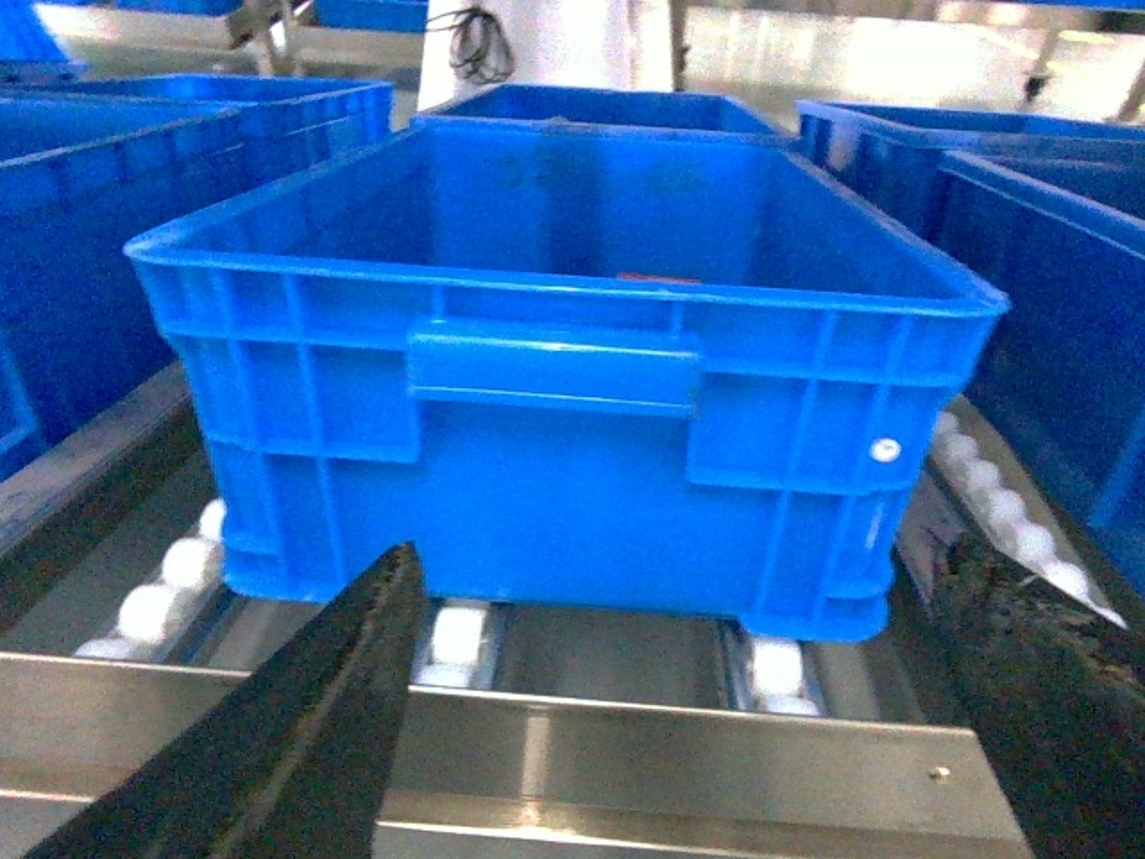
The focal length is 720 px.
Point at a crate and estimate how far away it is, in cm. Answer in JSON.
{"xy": [507, 344], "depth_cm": 24.2}
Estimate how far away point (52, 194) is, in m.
0.41
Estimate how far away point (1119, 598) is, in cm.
39.5
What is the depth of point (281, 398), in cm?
27.1
